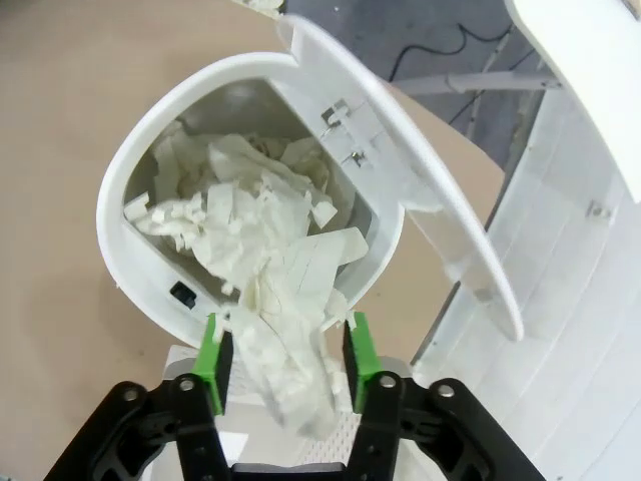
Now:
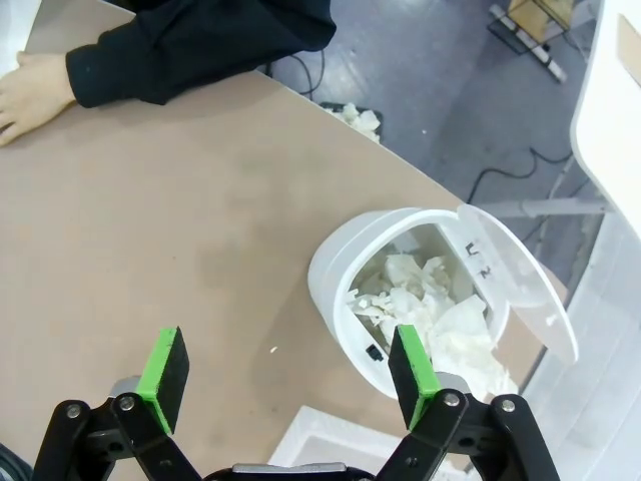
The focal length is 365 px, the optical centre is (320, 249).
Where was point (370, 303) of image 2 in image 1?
[169, 214]
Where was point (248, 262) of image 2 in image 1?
[65, 179]
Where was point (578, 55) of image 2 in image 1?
out of view
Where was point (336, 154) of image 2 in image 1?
[159, 18]
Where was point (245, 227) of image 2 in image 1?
[55, 137]
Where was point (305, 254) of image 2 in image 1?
hidden
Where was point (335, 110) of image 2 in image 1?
out of view
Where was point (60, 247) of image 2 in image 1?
out of view
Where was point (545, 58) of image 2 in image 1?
out of view
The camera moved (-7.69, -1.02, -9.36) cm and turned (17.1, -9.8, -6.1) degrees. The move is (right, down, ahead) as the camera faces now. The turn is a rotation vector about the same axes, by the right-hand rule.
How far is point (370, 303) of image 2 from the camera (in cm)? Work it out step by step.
In image 1: (169, 214)
Lens distortion: too large to triangulate
Estimated depth ≈ 25.7 cm
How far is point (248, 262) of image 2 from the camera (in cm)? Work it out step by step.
In image 1: (65, 179)
Lens distortion: too large to triangulate
Estimated depth ≈ 35.5 cm
